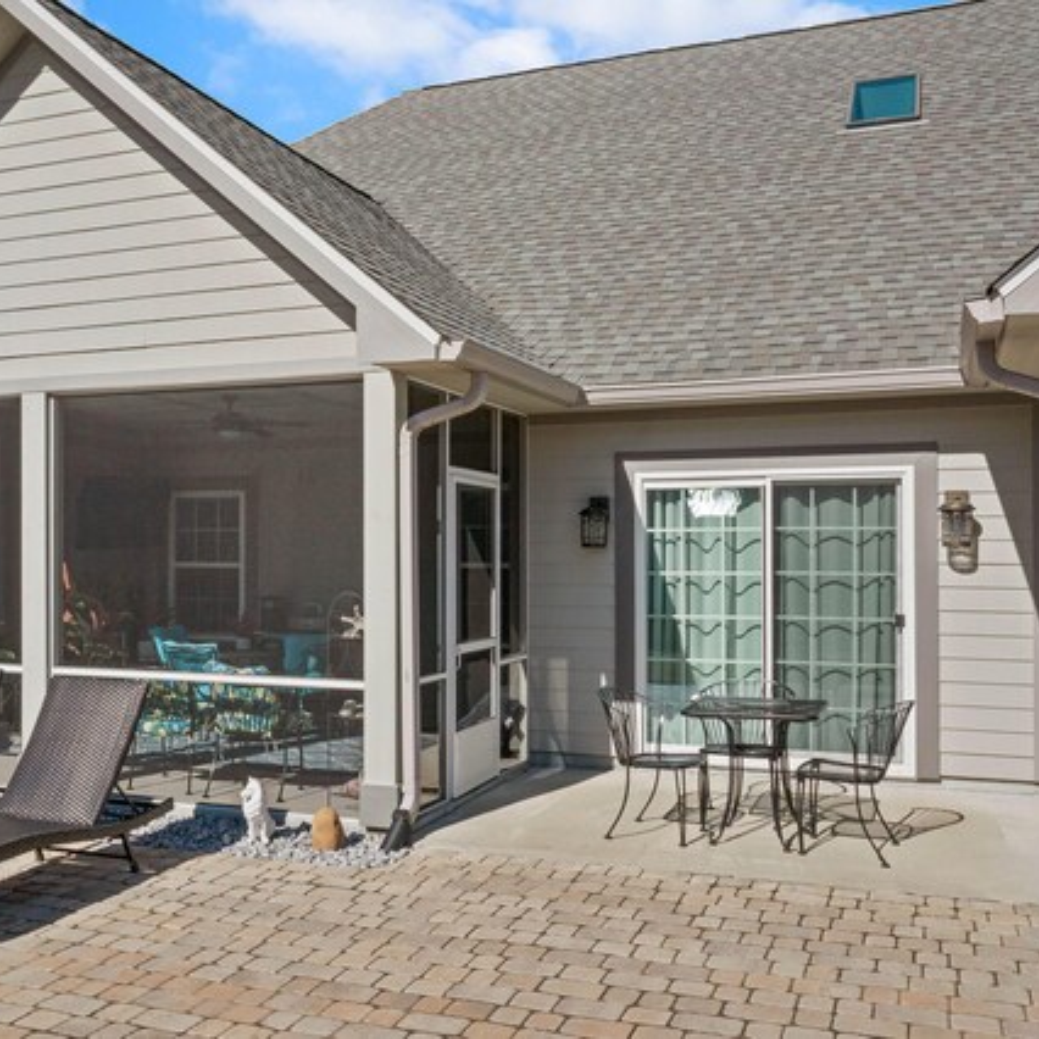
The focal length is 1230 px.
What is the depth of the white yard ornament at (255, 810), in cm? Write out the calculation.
Edge pixels: (251, 776), (263, 845)
Physical span ≈ 40.3 cm
Span in the image = √((263 − 251)² + (845 − 776)²) = 70 px
Distance from the camera = focal length × physical span ÷ span in the image = 1230 × 40.3 ÷ 70 = 708.1 cm
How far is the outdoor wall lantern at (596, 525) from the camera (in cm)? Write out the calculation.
Edge pixels: (594, 495), (594, 549)
Physical span ≈ 39.7 cm
Span in the image = 549 − 495 = 54 px
Distance from the camera = focal length × physical span ÷ span in the image = 1230 × 39.7 ÷ 54 = 904.3 cm
